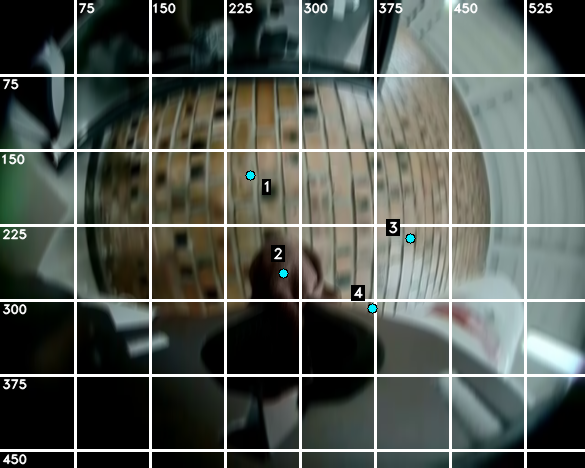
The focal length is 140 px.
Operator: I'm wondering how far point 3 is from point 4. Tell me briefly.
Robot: Best guess: 10.2 inches.
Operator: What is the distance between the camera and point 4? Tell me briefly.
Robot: That's 14.8 inches.
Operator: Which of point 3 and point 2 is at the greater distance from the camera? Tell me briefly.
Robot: Point 3 is farther.
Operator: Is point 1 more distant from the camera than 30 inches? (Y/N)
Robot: N
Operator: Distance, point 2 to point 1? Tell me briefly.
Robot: About 10.9 inches, straight-line.
